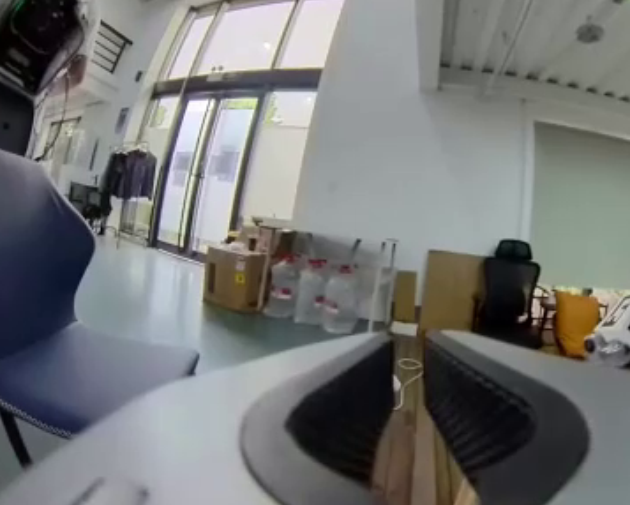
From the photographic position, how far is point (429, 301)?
227.9cm

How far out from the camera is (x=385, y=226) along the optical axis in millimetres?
2447

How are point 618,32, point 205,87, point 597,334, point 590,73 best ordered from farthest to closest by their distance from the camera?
1. point 205,87
2. point 590,73
3. point 618,32
4. point 597,334

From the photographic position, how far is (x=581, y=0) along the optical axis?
0.654 meters

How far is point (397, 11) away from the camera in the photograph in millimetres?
2250

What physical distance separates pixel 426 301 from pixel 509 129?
189.3 cm

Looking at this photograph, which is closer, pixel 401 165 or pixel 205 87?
pixel 401 165

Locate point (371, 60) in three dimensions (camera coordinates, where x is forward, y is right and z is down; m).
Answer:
(2.409, 0.502, -2.085)

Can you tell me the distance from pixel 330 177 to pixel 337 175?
75 millimetres

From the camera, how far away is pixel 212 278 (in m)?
2.317

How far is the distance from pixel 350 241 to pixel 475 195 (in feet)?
4.114

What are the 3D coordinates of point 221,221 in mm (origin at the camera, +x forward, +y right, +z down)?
(3505, -1203, -368)

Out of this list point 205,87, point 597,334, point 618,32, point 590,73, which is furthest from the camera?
point 205,87

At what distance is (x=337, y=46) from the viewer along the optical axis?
8.383 feet

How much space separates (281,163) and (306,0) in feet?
8.622

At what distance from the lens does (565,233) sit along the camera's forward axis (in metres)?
1.825

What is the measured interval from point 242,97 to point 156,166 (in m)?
1.596

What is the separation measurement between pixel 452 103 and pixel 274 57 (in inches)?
99.50

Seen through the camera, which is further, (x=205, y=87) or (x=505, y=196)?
(x=205, y=87)

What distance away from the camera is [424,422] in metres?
1.188

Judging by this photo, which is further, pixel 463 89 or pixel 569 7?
pixel 463 89

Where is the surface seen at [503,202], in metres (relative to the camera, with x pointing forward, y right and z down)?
(2.004, 1.720, -0.426)

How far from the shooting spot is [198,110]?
3677 millimetres
